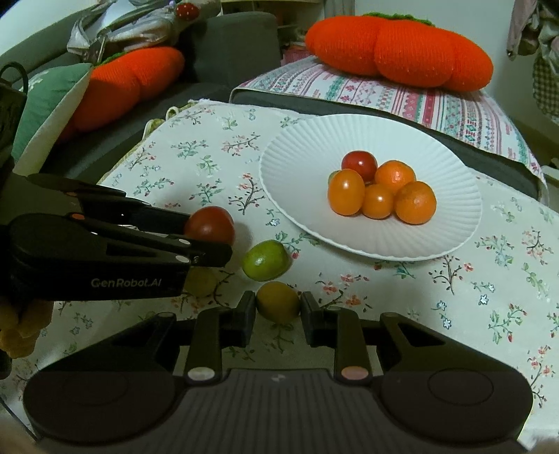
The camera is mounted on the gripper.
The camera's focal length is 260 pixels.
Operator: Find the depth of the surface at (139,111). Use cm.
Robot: Approximately 39.1 cm.
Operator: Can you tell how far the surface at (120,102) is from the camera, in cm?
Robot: Estimated at 33.8 cm.
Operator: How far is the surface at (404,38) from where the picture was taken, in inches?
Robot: About 10.0 in from the camera.
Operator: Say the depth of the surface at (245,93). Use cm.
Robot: Close to 40.2 cm.
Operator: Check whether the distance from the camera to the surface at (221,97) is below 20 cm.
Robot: no
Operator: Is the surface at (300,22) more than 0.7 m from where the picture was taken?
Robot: yes
